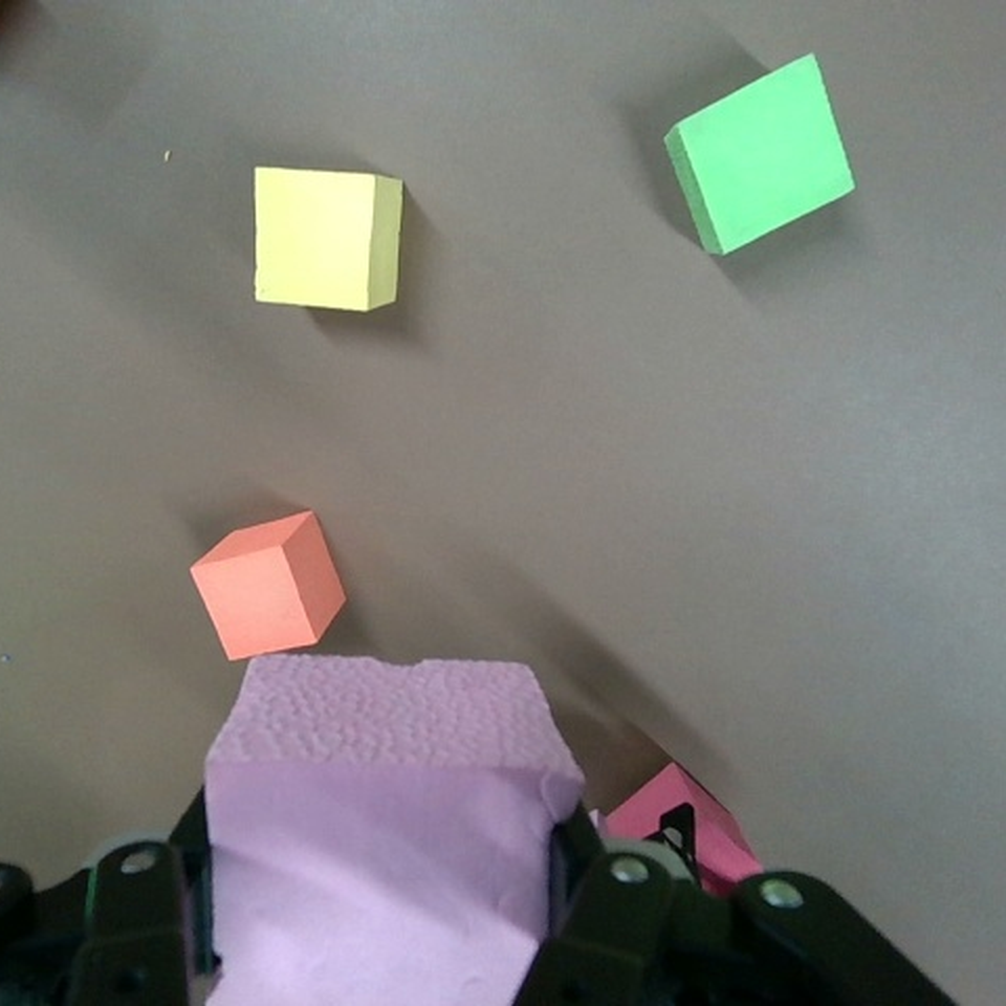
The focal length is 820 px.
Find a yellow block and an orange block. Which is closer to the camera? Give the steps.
Yellow block: pixel (325, 246), depth ≈ 39.3 cm
Orange block: pixel (269, 585), depth ≈ 45.9 cm
Depths: 39.3 < 45.9
Answer: yellow block
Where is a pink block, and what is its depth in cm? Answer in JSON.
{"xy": [726, 860], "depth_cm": 46.8}
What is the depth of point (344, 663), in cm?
17.2
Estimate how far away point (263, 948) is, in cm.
12.6
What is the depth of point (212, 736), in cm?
57.4
